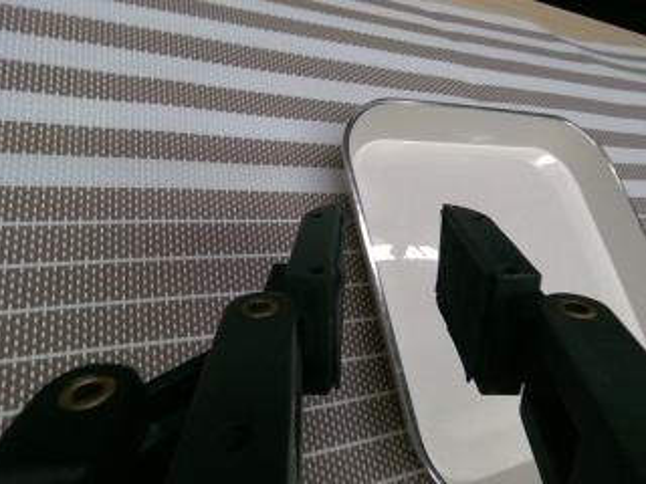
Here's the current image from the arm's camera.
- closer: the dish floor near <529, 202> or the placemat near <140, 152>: the placemat
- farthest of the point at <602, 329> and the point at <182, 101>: the point at <182, 101>
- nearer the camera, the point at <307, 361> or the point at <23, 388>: the point at <307, 361>
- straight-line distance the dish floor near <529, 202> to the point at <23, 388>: 199 millimetres
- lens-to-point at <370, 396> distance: 141 millimetres
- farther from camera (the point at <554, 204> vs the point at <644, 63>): the point at <644, 63>
